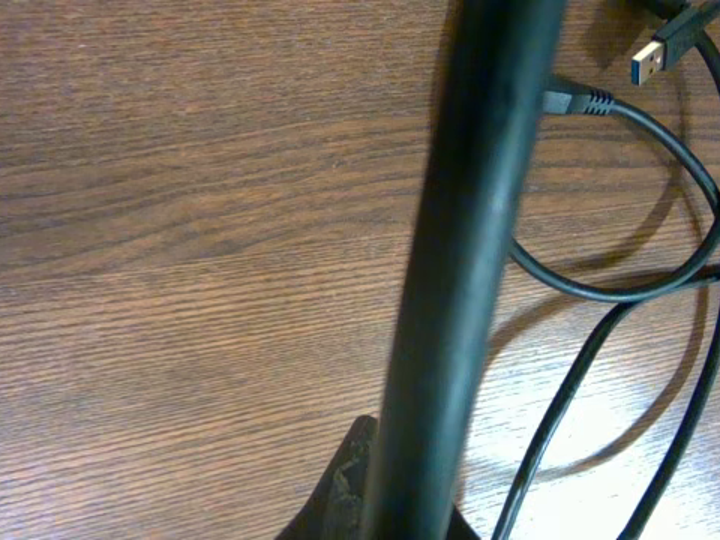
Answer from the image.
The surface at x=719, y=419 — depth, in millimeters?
213 mm
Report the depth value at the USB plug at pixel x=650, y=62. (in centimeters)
19.0 cm
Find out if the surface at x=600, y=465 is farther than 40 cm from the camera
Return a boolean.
false
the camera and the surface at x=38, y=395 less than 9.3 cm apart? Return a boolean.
false
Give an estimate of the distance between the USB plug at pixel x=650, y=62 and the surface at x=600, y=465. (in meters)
0.170 m
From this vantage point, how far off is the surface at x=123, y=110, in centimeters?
16.1 cm
